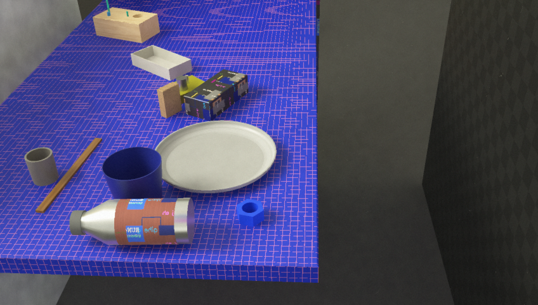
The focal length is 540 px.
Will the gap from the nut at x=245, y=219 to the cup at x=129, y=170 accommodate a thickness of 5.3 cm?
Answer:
Yep.
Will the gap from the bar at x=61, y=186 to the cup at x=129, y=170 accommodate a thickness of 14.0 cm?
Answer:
Nope.
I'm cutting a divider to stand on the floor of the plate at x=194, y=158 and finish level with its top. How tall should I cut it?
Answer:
~1.3 cm.
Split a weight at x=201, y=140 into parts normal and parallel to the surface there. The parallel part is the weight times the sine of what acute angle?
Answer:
~0°.
